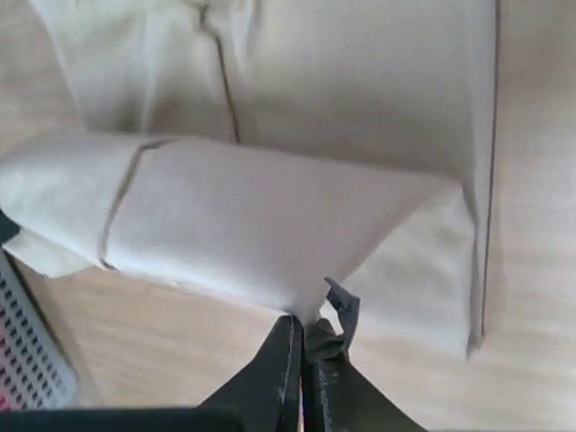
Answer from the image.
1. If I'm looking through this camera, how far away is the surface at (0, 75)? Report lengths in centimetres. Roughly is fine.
36 centimetres.
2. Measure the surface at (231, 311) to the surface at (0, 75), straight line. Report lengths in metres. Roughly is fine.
approx 0.21 metres
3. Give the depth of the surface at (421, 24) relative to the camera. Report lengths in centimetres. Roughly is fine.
19 centimetres, roughly.
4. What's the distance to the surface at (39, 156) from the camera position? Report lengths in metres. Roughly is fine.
Its depth is about 0.25 metres.
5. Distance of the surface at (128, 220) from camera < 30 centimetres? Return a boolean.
True
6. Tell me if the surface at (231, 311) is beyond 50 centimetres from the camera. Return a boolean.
False
